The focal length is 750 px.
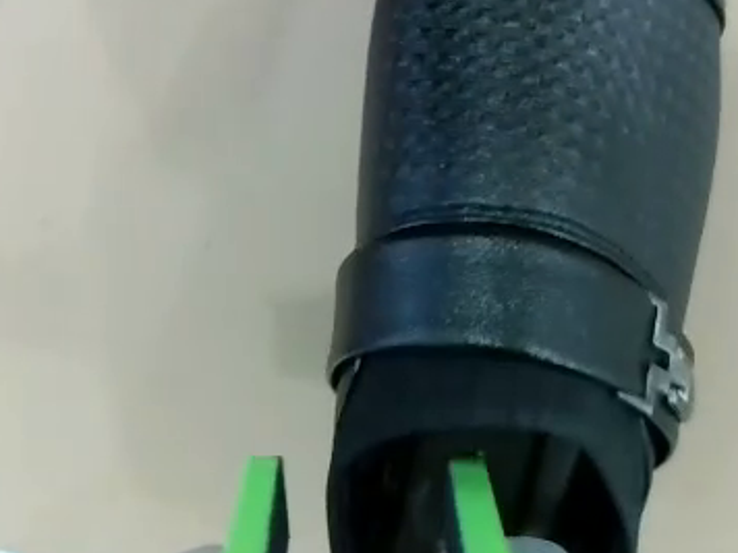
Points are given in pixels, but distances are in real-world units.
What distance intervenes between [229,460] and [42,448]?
3.15 inches

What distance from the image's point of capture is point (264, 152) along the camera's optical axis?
0.712ft

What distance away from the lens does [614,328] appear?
0.129m

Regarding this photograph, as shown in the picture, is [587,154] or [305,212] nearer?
[587,154]

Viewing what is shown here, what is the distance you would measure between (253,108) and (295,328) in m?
0.069

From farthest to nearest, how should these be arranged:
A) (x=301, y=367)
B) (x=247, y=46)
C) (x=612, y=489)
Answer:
(x=301, y=367) > (x=247, y=46) > (x=612, y=489)

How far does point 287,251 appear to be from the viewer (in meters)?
0.226

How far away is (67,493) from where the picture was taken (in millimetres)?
276

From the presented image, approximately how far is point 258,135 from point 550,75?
0.101 metres

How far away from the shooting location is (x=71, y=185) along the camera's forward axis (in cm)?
23.1

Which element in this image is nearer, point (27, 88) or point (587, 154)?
point (587, 154)

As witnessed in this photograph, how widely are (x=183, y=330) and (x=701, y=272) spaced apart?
6.44 inches

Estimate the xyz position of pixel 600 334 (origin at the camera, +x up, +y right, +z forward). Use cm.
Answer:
(-1.0, 4.0, 12.6)

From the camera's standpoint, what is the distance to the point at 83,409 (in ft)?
0.852

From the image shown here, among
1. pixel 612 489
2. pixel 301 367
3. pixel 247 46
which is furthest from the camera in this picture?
pixel 301 367

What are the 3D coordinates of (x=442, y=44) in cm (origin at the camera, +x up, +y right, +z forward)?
(4.6, 1.5, 14.3)

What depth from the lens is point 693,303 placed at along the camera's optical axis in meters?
0.211

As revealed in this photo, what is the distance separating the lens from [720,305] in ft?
0.689

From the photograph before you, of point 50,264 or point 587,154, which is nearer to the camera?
point 587,154

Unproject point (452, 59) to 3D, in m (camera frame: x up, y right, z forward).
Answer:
(0.043, 0.017, 0.143)

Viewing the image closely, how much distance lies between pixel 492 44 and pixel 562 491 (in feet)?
0.282

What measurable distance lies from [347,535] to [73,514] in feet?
0.635

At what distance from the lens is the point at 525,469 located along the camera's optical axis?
0.125 meters
